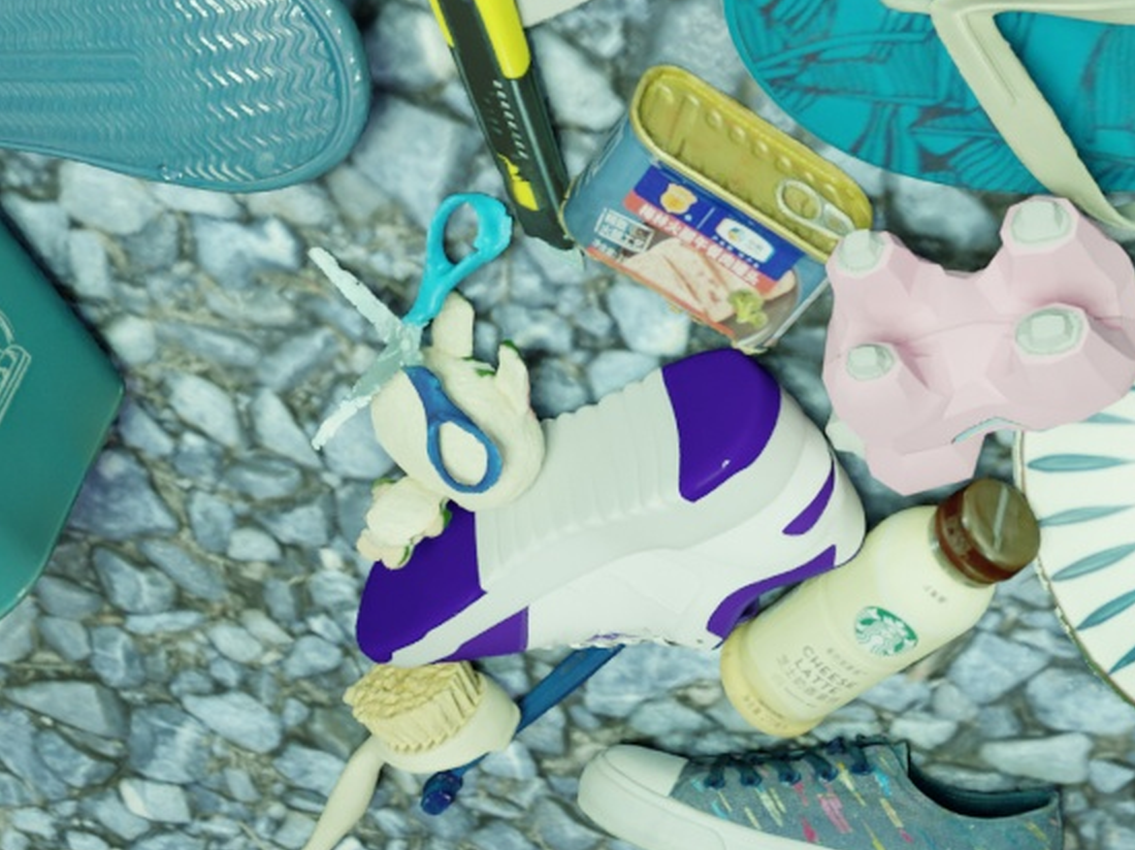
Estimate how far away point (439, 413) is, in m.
0.749
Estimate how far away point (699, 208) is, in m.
0.660
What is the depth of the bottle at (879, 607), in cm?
79.4
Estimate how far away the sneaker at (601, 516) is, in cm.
80.3
